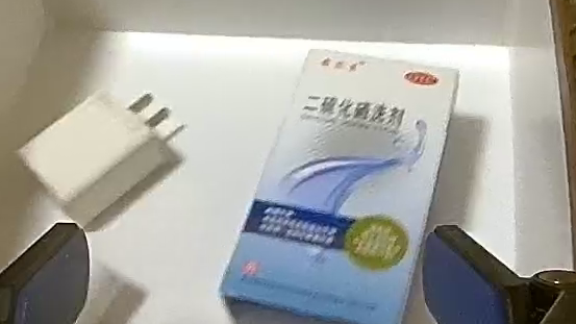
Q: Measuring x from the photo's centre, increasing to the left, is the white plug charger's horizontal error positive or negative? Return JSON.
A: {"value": "positive"}
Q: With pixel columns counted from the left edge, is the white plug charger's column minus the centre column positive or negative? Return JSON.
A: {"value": "negative"}
